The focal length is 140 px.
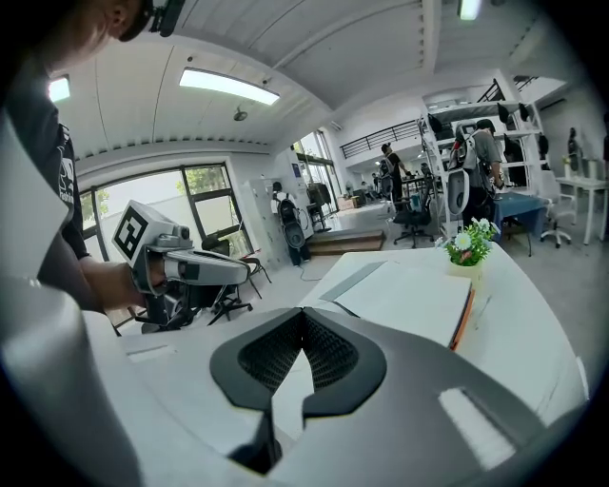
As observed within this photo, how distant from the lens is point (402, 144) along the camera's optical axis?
17.301 ft

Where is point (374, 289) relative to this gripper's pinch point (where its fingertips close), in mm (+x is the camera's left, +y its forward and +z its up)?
(-161, 186, -61)

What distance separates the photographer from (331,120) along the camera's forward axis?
2.443 metres

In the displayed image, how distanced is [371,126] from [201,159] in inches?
267.76

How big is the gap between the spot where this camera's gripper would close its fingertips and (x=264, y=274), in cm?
285.4

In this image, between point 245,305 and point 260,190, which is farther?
point 260,190

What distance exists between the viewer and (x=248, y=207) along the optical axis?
2750 mm

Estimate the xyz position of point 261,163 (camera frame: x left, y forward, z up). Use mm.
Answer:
(1094, 3253, 1878)

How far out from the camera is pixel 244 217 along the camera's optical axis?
118.99 inches

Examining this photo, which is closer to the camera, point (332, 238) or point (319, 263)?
point (319, 263)

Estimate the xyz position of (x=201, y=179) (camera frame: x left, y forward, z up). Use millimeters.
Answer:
(2111, 2430, 1208)

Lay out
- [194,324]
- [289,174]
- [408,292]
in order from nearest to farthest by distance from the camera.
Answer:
[408,292] < [194,324] < [289,174]

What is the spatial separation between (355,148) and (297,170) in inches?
120.66

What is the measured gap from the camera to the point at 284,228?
273.1cm

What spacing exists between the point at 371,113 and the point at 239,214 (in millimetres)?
7064

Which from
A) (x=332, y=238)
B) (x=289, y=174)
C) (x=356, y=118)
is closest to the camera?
(x=332, y=238)

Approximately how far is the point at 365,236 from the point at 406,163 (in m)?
6.766

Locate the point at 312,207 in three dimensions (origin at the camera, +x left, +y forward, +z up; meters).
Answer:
(-0.206, 4.019, 0.878)

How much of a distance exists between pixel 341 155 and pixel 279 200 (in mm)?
4270

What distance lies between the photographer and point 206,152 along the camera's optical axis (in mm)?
2225

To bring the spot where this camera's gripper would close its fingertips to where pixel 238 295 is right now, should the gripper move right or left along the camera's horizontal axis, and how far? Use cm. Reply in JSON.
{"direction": "left", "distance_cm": 102.6}

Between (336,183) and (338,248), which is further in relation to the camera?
(336,183)

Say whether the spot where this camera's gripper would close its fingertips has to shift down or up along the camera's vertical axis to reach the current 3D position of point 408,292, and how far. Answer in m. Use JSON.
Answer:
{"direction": "down", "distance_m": 0.056}

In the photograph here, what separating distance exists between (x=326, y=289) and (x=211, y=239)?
1854mm

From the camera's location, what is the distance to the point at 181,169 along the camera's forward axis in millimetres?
2070

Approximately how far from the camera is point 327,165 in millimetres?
5249

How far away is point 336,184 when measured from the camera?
548.7cm
